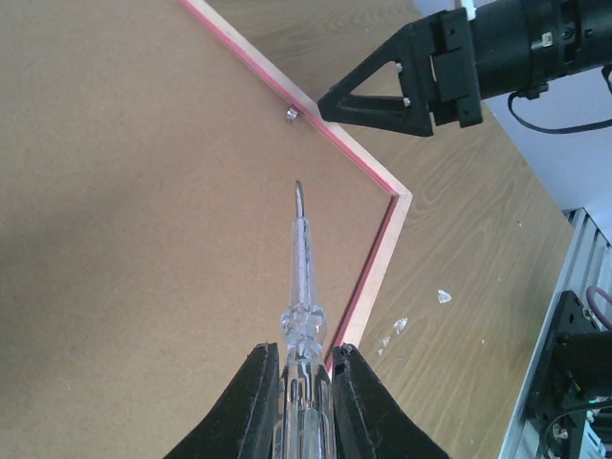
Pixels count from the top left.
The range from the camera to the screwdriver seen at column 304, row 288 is 0.110 m.
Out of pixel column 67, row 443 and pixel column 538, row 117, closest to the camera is pixel column 67, row 443.
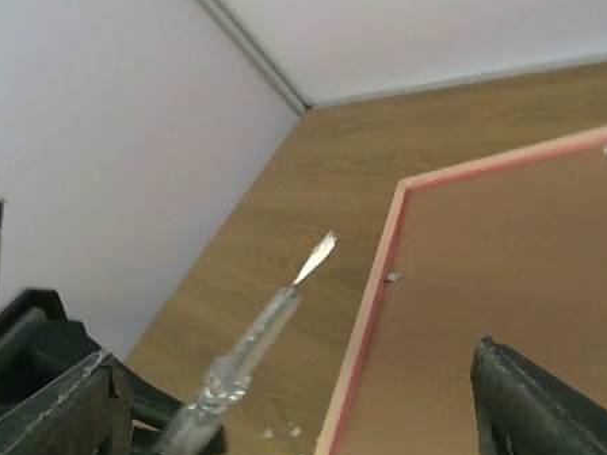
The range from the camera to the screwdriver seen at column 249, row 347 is 0.157 m.
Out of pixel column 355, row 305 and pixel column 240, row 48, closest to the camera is pixel column 355, row 305.
